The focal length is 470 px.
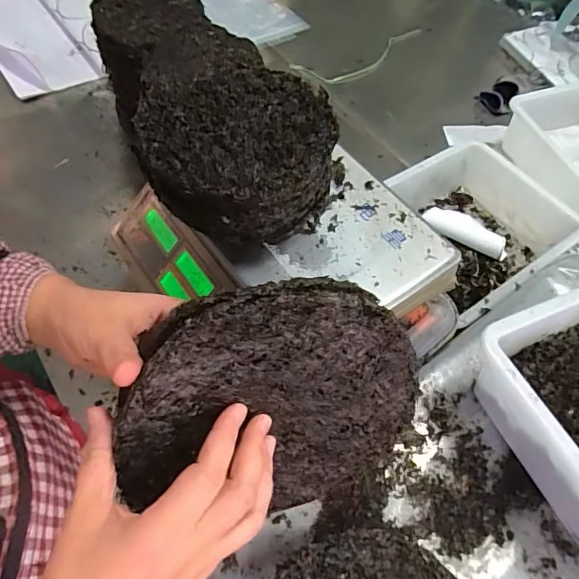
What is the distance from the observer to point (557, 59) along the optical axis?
128.3cm

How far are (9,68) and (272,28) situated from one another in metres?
0.695

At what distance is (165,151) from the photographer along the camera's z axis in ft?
1.554

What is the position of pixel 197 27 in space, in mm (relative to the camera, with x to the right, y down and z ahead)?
(-162, -464, 827)

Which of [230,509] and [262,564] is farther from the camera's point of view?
[262,564]

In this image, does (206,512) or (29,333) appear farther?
(29,333)

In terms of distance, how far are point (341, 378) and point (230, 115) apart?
343 mm

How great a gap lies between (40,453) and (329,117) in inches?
17.14

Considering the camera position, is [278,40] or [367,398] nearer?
[367,398]

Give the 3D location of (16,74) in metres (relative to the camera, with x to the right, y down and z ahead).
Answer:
(-0.612, -0.481, 1.047)

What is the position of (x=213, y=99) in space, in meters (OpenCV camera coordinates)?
(-0.087, -0.215, 0.530)

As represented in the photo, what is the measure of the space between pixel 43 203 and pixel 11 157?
148 mm

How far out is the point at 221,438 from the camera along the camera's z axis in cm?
27.6

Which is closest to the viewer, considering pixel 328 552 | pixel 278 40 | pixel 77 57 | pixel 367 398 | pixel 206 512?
pixel 206 512

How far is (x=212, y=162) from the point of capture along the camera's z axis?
47.3 centimetres

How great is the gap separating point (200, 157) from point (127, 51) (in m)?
0.505

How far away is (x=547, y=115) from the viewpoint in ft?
3.519

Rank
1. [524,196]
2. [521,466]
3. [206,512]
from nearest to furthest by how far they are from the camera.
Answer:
[206,512], [521,466], [524,196]

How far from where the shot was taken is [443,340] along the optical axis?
24.69 inches

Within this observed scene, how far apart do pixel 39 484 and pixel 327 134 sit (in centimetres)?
42.1

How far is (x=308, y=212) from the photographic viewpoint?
544mm

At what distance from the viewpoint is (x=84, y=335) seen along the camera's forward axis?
0.303 meters

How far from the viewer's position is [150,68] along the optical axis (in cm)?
76.5
